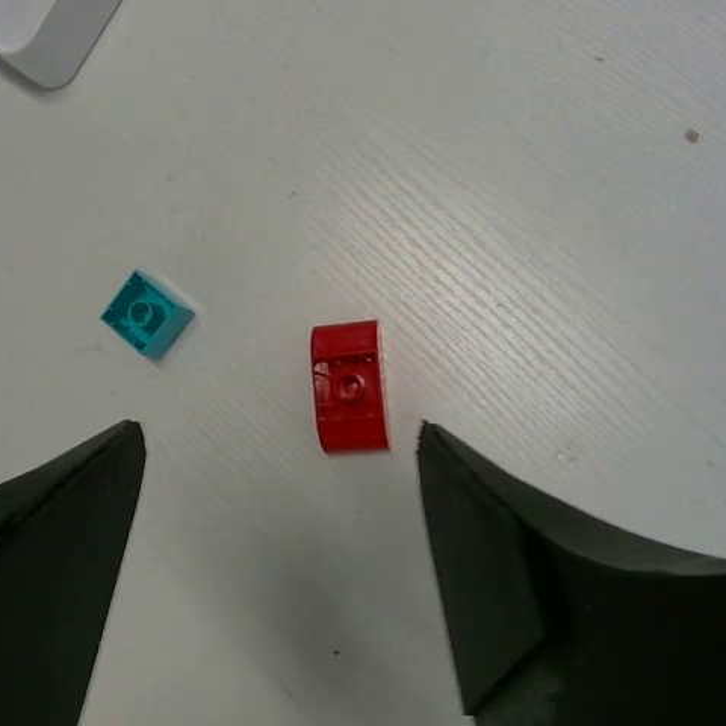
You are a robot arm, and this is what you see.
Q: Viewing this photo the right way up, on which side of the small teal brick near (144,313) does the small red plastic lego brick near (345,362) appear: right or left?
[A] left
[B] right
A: [B]
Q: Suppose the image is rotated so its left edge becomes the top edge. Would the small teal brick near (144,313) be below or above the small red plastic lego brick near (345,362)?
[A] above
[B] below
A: [A]
